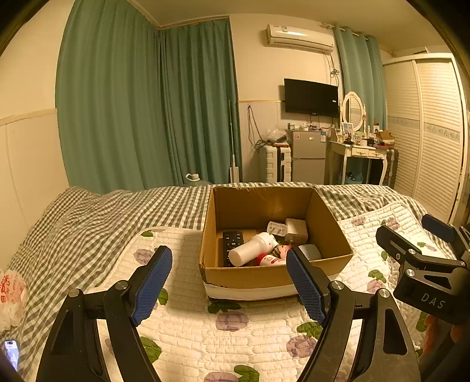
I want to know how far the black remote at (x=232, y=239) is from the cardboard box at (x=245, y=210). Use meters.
Straight line: 0.068 meters.
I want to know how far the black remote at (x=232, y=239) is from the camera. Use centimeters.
36.2 centimeters from the camera.
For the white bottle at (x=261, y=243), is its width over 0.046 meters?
Nope.
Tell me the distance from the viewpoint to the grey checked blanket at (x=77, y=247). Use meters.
Close to 0.283 meters.
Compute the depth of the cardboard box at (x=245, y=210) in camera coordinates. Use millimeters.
Estimated at 383 millimeters.
